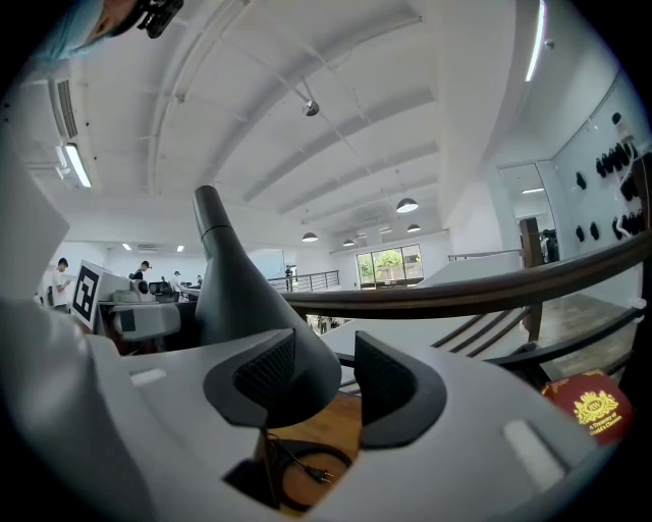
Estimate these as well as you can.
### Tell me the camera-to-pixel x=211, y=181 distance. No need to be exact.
Pixel x=211, y=181 sits about 359 cm away.

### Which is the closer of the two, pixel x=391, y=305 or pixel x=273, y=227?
That would be pixel x=391, y=305.

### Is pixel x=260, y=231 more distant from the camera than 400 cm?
yes

